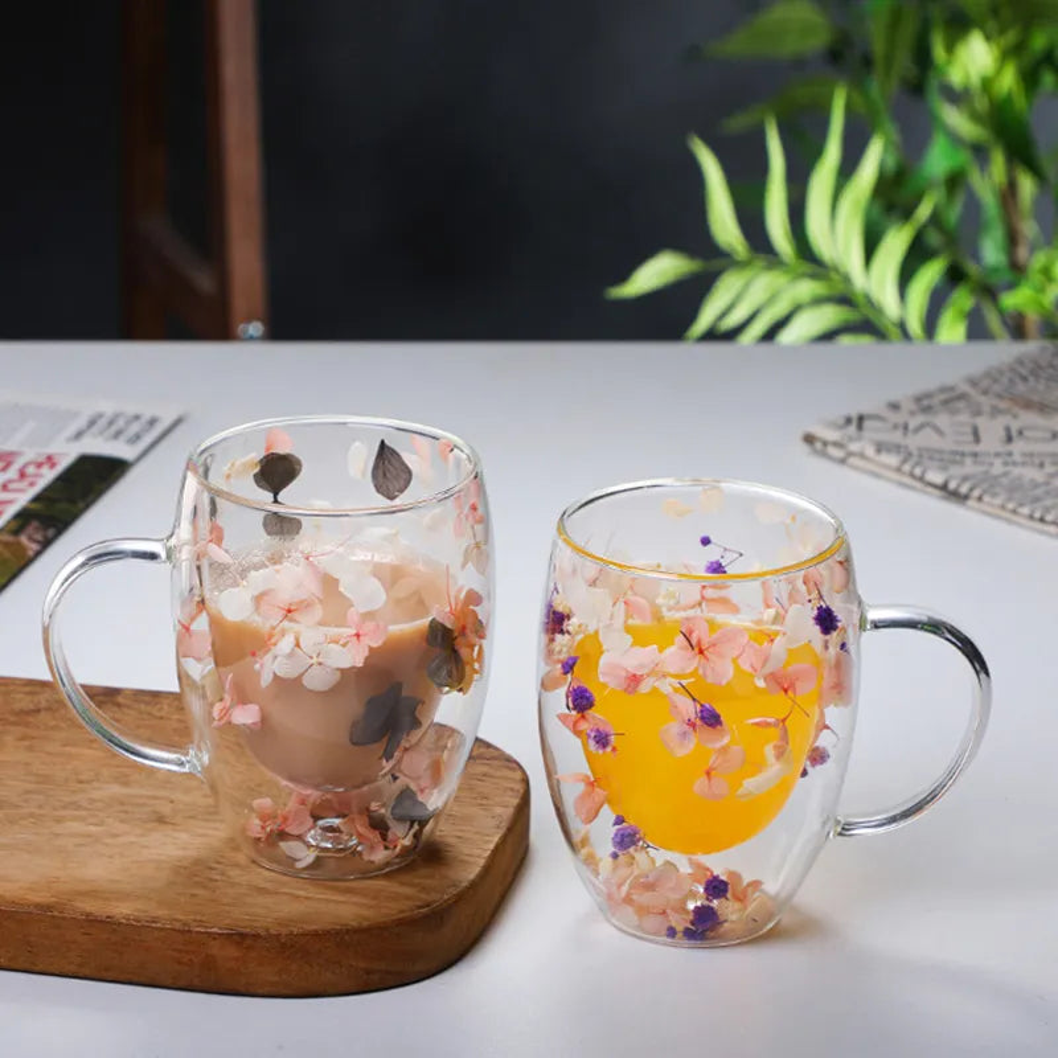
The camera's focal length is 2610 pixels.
[INFO] breadth of the glass mug @ (710,698): 4.8 inches
[INFO] longest side of the gold rim @ (698,486): 3.0 inches
[INFO] width across the mug with milk tea @ (318,635): 4.8 inches
[INFO] the mug with milk tea @ (318,635) → the orange juice @ (704,773) length: 4.1 inches
